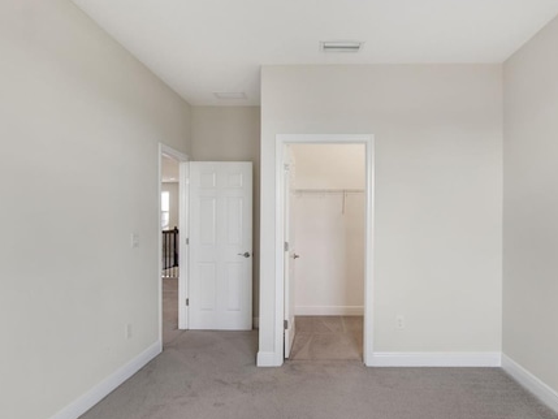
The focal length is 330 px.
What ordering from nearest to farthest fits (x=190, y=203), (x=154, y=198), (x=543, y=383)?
(x=543, y=383)
(x=154, y=198)
(x=190, y=203)

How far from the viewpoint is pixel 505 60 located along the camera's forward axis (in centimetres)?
269

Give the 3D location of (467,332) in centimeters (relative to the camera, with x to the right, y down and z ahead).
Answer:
(165, 107, 265)

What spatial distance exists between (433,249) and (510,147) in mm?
1023

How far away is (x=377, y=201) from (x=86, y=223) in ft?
7.19

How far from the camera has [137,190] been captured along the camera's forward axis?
290 cm

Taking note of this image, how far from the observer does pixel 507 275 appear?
2557 millimetres

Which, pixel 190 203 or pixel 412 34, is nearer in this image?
pixel 412 34

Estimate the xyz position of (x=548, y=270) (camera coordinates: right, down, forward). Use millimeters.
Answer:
(1862, 421, 2085)

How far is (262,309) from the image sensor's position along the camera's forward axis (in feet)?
9.30

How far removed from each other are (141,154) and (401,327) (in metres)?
2.72

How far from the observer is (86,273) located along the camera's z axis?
7.43 feet

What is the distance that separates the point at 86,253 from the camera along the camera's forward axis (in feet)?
7.46

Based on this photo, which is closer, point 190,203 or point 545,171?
point 545,171

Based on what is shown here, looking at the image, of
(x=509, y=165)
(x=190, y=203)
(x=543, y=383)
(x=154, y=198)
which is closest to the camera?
(x=543, y=383)

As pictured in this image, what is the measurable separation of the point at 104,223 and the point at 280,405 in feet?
5.82

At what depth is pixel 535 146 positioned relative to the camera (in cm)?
228

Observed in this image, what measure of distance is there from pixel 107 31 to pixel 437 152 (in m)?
2.70

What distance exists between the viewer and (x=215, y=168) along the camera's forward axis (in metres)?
3.91

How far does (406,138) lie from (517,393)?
214cm

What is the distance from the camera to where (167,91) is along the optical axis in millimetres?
3521

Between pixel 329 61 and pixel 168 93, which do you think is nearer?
pixel 329 61

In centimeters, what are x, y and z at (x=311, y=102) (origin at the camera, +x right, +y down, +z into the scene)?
(30, -91, 290)
